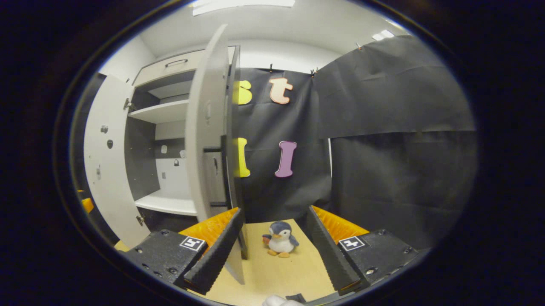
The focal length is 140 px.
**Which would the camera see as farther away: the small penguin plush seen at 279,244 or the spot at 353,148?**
The spot at 353,148

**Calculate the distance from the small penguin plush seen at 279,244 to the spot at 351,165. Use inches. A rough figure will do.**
24 inches

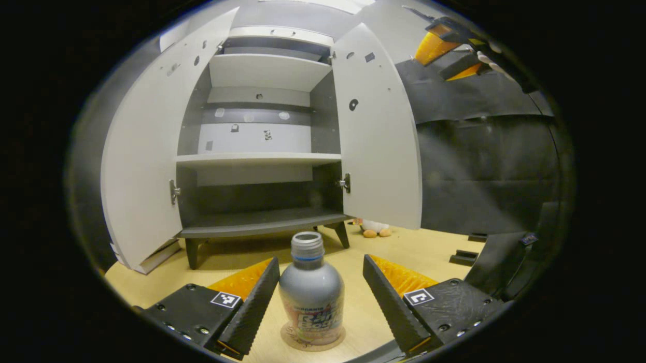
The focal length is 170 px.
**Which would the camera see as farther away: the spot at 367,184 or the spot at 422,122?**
The spot at 422,122

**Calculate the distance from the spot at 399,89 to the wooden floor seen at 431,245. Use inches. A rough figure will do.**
21 inches

